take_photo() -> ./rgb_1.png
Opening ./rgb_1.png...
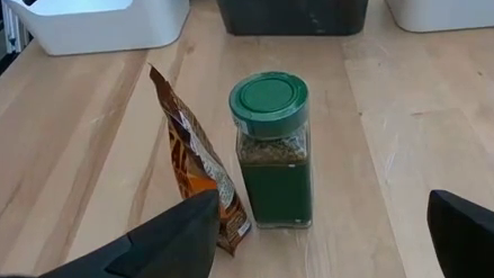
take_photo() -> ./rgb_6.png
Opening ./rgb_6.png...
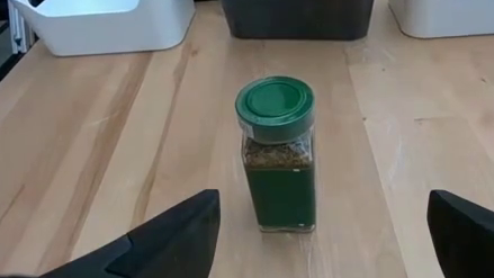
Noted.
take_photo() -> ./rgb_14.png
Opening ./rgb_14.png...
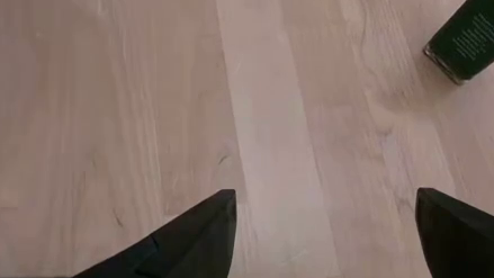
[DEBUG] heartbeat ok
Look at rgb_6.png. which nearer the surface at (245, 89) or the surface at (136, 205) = The surface at (245, 89).
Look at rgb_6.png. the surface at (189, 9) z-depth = 0.520 m.
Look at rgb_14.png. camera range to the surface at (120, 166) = 0.217 m.
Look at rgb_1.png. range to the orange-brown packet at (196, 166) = 0.193 m.
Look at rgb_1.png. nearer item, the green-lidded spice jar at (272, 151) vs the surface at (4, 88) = The green-lidded spice jar at (272, 151).
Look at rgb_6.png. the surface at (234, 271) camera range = 0.247 m.
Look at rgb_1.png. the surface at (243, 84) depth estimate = 0.212 m.
